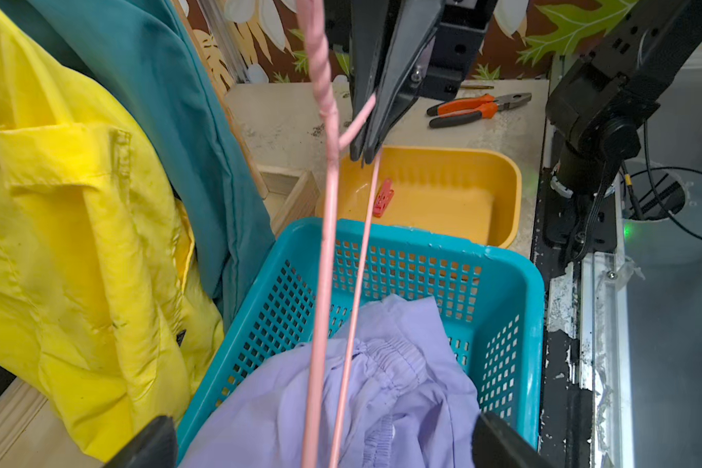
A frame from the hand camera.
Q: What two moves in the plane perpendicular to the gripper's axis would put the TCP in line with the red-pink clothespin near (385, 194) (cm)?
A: 8.8 to the right, then 9.0 down
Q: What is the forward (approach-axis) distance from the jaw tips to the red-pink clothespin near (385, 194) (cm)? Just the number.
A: 42.9
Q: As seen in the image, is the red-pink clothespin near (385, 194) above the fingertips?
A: yes
